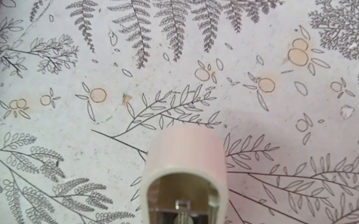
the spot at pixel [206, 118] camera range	14.9 cm.
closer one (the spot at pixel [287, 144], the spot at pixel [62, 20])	The spot at pixel [287, 144].
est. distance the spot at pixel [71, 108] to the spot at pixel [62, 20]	5.5 cm.
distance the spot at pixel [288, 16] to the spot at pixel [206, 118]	7.6 cm.
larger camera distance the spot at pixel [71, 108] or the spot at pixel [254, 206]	The spot at pixel [71, 108].
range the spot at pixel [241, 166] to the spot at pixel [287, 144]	2.5 cm.
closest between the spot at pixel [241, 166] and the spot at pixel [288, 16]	The spot at pixel [241, 166].
